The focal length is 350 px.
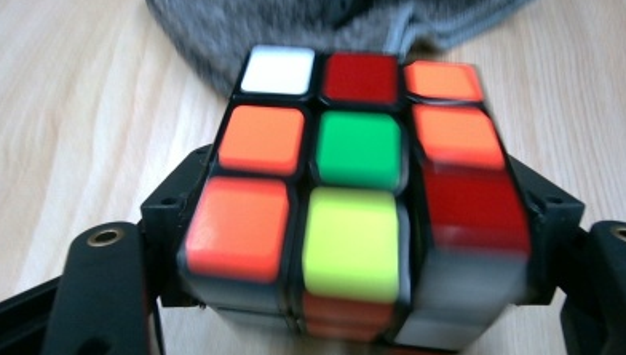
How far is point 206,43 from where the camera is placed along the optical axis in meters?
0.161

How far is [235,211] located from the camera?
0.061 m

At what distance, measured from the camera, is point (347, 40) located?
16.3cm

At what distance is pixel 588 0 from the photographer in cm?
17.0

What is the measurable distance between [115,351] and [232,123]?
0.145 feet

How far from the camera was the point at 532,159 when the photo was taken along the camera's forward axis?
0.429 feet

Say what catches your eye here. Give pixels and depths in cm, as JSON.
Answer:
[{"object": "cube", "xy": [352, 181], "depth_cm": 6.5}]

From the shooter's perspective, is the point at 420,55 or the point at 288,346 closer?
the point at 288,346

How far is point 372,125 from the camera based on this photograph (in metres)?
0.071

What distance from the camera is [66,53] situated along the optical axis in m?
0.177

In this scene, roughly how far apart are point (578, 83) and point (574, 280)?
0.122 meters

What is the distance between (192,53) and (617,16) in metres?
0.205

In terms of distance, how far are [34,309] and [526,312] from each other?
12.6 centimetres

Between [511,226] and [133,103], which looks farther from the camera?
[133,103]

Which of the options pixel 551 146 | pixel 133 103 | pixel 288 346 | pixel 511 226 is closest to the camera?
pixel 511 226

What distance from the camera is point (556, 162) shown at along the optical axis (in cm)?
13.0

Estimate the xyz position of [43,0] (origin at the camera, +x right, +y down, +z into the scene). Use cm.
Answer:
(-15.3, -10.1, 19.9)

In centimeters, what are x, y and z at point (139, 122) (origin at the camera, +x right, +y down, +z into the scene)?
(-7.6, -2.4, 15.3)
